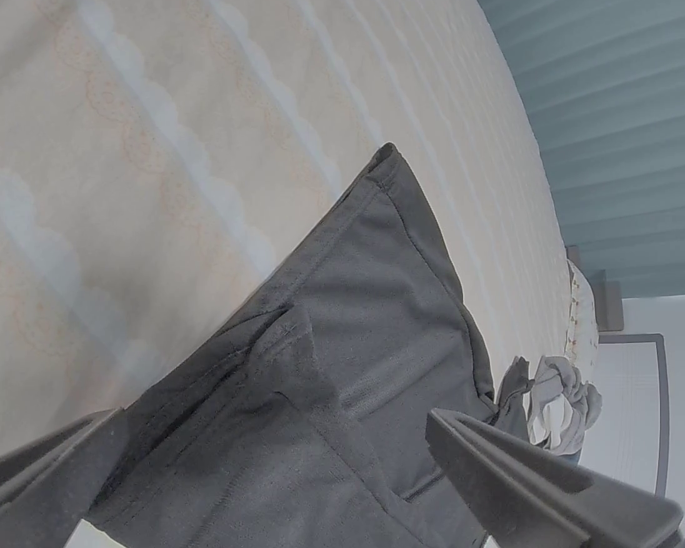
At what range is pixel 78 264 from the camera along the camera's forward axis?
95 mm

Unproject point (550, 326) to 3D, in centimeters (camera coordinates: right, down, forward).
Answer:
(58.7, 14.6, 85.1)

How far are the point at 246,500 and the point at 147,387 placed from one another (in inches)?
3.12

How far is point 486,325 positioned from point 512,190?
13.02 inches

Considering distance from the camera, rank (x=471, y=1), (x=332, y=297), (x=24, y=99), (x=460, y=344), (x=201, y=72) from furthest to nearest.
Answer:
(x=471, y=1) > (x=460, y=344) > (x=332, y=297) > (x=201, y=72) > (x=24, y=99)

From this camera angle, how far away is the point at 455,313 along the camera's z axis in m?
0.304

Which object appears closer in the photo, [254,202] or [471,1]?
[254,202]

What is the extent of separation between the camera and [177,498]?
0.114 metres

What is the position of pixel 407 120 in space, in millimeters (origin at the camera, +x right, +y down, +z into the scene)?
(67, -146, 297)

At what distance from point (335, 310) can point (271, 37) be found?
0.586 feet

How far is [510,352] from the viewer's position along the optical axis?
506mm

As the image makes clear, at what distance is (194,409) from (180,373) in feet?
0.056

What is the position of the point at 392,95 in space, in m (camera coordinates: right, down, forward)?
(0.051, -0.163, 0.280)

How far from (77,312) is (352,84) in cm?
24.3

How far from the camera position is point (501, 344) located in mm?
462

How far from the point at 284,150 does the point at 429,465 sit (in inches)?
11.15

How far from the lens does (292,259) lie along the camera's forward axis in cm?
17.4

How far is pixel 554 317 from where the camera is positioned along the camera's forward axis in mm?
911

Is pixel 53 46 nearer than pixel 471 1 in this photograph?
Yes

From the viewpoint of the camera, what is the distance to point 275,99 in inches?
6.90

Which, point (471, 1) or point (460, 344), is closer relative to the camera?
point (460, 344)

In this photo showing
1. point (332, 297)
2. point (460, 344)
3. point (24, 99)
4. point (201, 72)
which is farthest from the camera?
point (460, 344)

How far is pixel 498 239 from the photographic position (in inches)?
19.03
